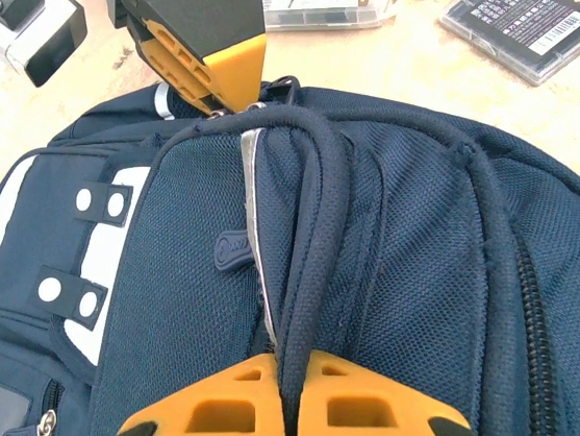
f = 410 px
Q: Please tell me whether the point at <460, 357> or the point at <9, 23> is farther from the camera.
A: the point at <9, 23>
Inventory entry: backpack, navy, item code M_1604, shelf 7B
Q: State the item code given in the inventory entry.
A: M_1604
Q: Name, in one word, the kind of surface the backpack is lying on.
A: Tabletop
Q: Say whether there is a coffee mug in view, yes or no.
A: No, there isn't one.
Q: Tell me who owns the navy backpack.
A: I can't tell who owns the backpack from the photo.
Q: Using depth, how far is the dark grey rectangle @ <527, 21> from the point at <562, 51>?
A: around 32 mm
